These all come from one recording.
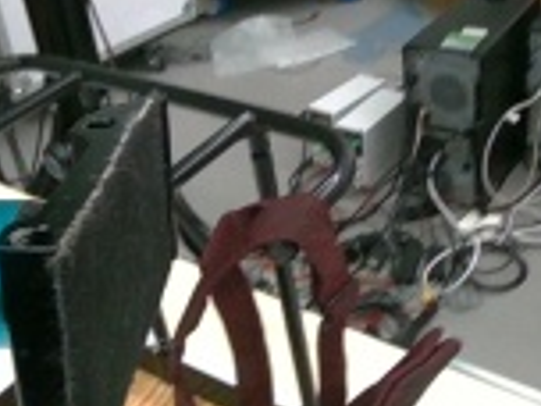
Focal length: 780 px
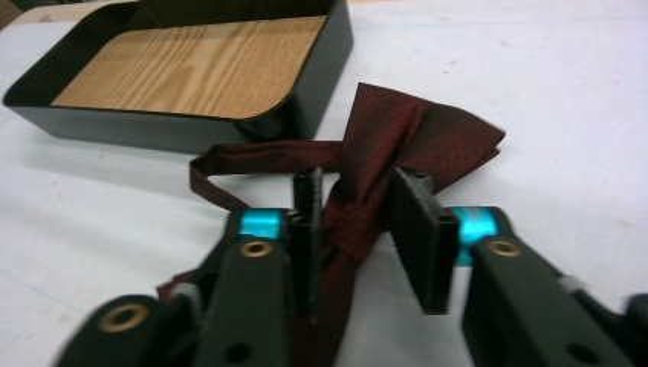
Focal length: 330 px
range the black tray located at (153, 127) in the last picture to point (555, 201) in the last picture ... 0.16m.
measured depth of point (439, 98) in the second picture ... 0.14m.
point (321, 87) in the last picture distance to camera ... 0.15m.
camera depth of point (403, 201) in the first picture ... 1.62m.
